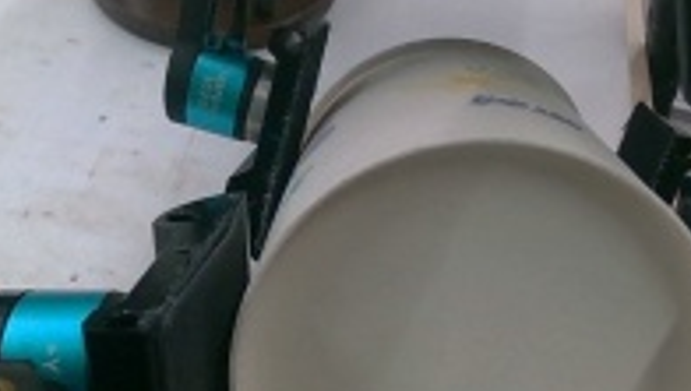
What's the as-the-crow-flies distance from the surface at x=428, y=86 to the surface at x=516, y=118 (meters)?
Close to 0.019 meters.
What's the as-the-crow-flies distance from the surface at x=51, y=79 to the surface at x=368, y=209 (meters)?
Close to 0.248 meters.
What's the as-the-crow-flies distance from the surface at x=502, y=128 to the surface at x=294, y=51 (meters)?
Close to 0.060 meters.
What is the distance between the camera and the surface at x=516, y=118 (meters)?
Approximately 0.085 meters.
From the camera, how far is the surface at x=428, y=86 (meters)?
0.101 meters from the camera.
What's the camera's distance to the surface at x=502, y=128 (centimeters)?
Its depth is about 8.0 centimeters.
